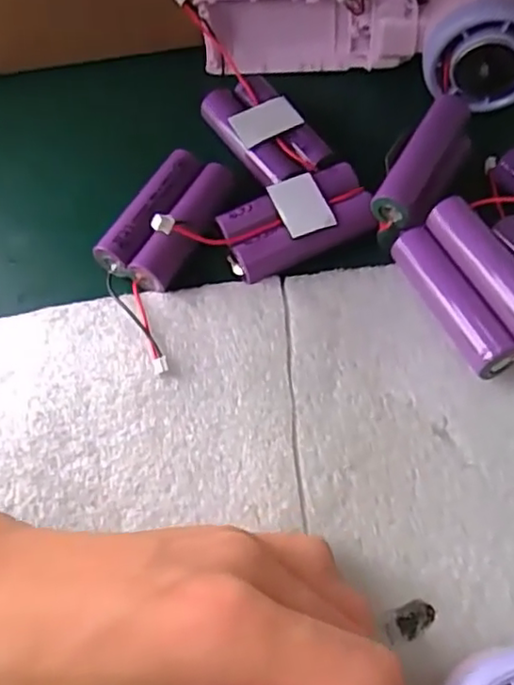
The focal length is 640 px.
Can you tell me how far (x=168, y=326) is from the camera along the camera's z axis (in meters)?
0.26

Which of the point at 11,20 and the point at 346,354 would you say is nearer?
the point at 346,354

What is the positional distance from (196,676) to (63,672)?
0.107ft

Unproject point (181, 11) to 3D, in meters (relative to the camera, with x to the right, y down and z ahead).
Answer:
(-0.037, -0.163, 0.319)

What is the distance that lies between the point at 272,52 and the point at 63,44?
10.5 cm

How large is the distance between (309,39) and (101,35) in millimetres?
104

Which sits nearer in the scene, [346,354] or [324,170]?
[346,354]

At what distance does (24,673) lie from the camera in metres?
0.16

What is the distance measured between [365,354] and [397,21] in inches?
6.66

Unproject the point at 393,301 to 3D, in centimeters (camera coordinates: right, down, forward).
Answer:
(5.6, -1.7, 26.3)

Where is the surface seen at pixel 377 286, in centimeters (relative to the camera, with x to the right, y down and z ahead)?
(5.1, -2.3, 26.8)

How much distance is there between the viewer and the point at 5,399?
260 millimetres

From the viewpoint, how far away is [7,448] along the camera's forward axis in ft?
0.81

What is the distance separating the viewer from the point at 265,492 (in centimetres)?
22.9

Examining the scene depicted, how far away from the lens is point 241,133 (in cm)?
30.1

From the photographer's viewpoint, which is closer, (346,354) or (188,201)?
(346,354)

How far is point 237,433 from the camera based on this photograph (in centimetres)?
24.1

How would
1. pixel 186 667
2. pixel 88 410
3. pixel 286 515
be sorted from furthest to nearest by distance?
pixel 88 410 → pixel 286 515 → pixel 186 667

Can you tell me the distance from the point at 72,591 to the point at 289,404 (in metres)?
0.11

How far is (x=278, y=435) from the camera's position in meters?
0.24

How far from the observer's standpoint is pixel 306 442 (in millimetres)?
238

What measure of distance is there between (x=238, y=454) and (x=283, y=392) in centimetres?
2.9

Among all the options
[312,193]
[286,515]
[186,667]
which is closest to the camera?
[186,667]
